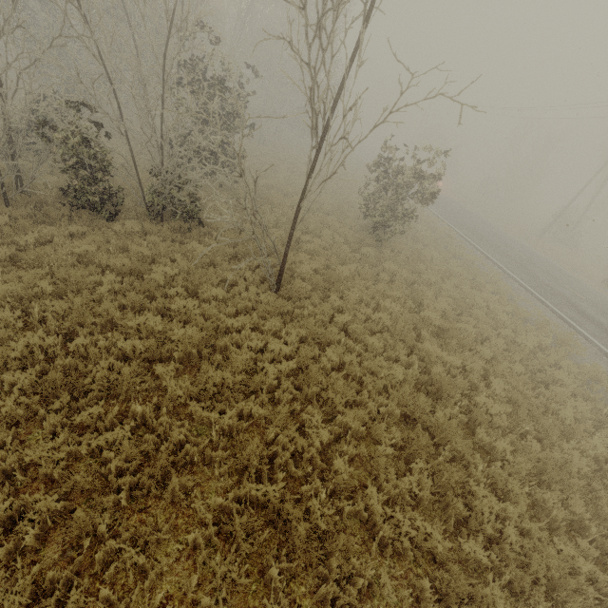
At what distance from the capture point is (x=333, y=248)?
42.4 ft

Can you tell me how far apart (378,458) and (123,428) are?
4458 millimetres

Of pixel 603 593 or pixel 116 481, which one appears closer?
pixel 116 481

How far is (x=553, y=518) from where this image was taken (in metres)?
5.78

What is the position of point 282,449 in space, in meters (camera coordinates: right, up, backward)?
(-0.40, -2.70, -5.62)

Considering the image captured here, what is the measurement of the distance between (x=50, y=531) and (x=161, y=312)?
4.59 meters

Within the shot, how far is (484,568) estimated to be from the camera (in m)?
4.92

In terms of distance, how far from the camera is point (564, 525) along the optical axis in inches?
233

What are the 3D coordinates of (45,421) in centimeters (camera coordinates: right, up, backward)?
(-416, -188, -488)

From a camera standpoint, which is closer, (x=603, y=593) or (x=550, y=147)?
(x=603, y=593)

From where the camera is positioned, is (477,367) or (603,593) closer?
(603,593)

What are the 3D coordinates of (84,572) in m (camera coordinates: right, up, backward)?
(-2.67, -3.26, -3.70)

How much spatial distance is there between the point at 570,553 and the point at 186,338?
7784 mm

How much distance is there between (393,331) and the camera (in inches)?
368

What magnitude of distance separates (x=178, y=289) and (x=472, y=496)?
825cm

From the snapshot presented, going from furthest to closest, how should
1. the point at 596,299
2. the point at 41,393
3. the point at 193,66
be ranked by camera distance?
the point at 596,299 → the point at 193,66 → the point at 41,393

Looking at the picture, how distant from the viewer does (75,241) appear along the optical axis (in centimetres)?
832

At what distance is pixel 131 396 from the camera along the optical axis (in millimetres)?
5641

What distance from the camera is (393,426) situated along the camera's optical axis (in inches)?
266

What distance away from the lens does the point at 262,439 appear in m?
5.69

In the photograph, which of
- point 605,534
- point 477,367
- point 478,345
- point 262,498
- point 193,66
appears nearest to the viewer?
point 262,498

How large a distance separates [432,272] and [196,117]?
11.9 m
